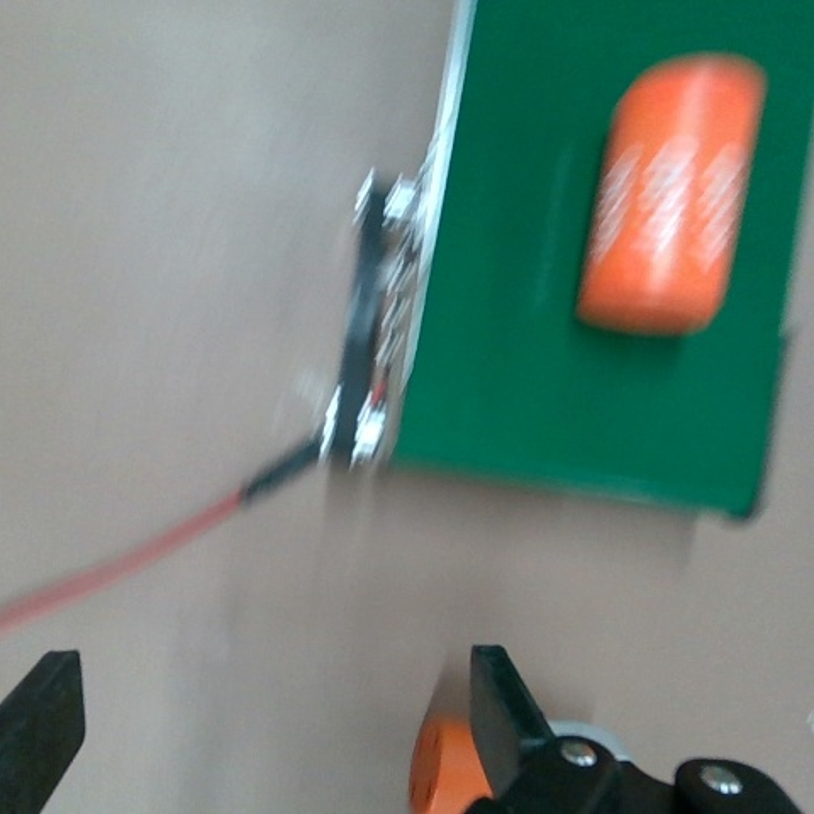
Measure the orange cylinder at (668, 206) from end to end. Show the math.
Physical span: about 11.5 cm
Endpoints: (644, 332), (699, 55)
Apparent span = sqrt((699 - 644)^2 + (332 - 55)^2) = 282 px
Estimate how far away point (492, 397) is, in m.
0.259
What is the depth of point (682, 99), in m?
0.231
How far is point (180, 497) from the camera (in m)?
0.318
